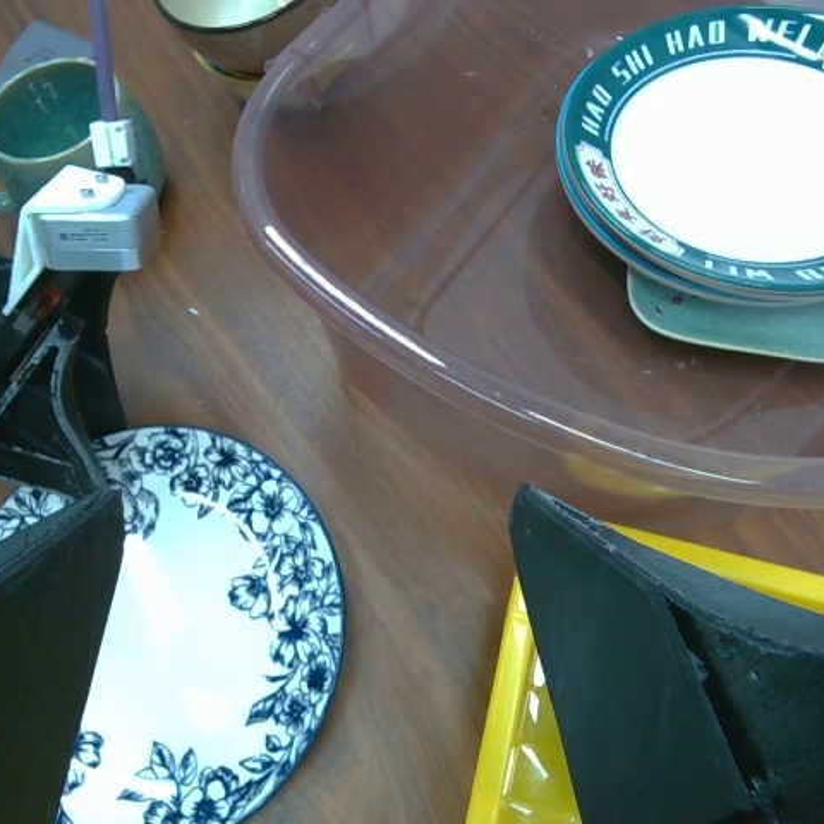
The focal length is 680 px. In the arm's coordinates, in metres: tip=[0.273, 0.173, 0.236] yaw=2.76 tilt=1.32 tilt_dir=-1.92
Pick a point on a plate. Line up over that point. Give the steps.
Plate: at (217, 670)
Where the gripper would land: (375, 641)
Offset right in the image ≈ -0.081 m
Offset up in the image ≈ -0.014 m
Image right, in the arm's axes = (cos(yaw), sin(yaw)) = (cos(2.76), sin(2.76)) = (-0.928, 0.372)
Image up, in the arm's axes = (-sin(yaw), cos(yaw)) = (-0.372, -0.928)
Move = offset right × image right + offset up × image up = -0.081 × (-0.928, 0.372) + (-0.014) × (-0.372, -0.928) = (0.080, -0.017) m
Goal = tip + move = (0.273, 0.173) + (0.080, -0.017) = (0.353, 0.156) m
Length of the move = √(0.080² + (-0.017)²) = 0.082 m
Lined up to begin with (within 0.02 m)? 0.082 ≥ 0.02, so no
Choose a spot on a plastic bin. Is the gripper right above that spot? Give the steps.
Plastic bin: at (397, 184)
Where the gripper would land: (375, 641)
Offset right in the image ≈ 0.027 m
Offset up in the image ≈ 0.302 m
Image right, in the arm's axes = (cos(yaw), sin(yaw)) = (cos(2.76), sin(2.76)) = (-0.928, 0.372)
Image up, in the arm's axes = (-sin(yaw), cos(yaw)) = (-0.372, -0.928)
Move = offset right × image right + offset up × image up = 0.027 × (-0.928, 0.372) + 0.302 × (-0.372, -0.928) = (-0.137, -0.270) m
Goal = tip + move = (0.273, 0.173) + (-0.137, -0.270) = (0.136, -0.097) m
Length of the move = √((-0.137)² + (-0.270)²) = 0.303 m
Lined up (within 0.02 m)? 0.303 ≥ 0.02, so no
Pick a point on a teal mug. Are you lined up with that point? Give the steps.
Teal mug: at (35, 124)
Where the gripper would land: (375, 641)
Offset right in the image ≈ -0.215 m
Offset up in the image ≈ 0.331 m
Image right, in the arm's axes = (cos(yaw), sin(yaw)) = (cos(2.76), sin(2.76)) = (-0.928, 0.372)
Image up, in the arm's axes = (-sin(yaw), cos(yaw)) = (-0.372, -0.928)
Move = offset right × image right + offset up × image up = -0.215 × (-0.928, 0.372) + 0.331 × (-0.372, -0.928) = (0.076, -0.387) m
Goal = tip + move = (0.273, 0.173) + (0.076, -0.387) = (0.349, -0.214) m
Length of the move = √(0.076² + (-0.387)²) = 0.394 m
Lined up (within 0.02 m)? 0.394 ≥ 0.02, so no
